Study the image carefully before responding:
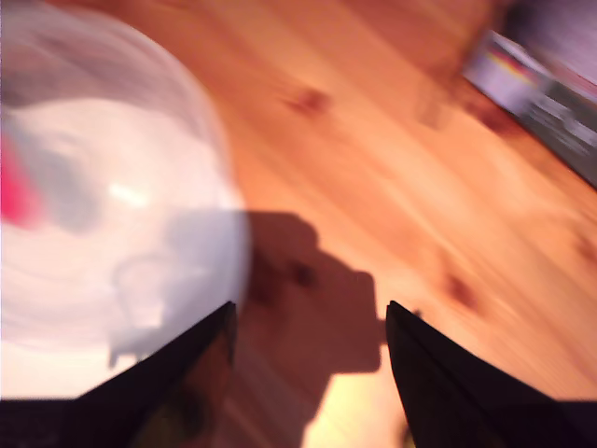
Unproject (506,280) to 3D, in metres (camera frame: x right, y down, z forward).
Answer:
(0.139, 0.039, 0.295)

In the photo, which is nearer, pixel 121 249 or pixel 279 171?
pixel 121 249

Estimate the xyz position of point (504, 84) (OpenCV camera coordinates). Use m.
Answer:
(0.144, -0.100, 0.307)

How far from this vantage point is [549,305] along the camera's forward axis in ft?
0.959

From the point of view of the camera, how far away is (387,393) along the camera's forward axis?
272 mm

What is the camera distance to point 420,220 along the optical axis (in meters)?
0.302

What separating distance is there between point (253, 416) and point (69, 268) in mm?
148

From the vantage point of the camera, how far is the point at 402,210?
0.303 m

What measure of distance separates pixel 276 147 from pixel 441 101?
0.132m

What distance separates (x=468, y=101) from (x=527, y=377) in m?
0.202

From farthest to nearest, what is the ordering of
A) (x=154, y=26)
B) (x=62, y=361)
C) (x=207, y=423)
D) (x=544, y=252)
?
1. (x=154, y=26)
2. (x=544, y=252)
3. (x=62, y=361)
4. (x=207, y=423)

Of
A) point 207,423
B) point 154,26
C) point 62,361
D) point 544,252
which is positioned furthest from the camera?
point 154,26

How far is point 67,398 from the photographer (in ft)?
0.816

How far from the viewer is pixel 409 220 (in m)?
0.301

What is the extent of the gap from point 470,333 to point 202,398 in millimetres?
231

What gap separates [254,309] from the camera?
0.279 meters

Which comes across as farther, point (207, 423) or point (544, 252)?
point (544, 252)

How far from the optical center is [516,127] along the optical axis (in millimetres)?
324

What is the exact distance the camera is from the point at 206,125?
1.011 feet

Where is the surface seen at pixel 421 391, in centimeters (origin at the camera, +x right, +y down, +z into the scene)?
(2.8, 4.0, 10.3)

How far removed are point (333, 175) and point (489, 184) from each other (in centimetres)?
11.5

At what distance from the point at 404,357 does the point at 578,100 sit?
247 millimetres

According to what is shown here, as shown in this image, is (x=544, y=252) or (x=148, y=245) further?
(x=544, y=252)
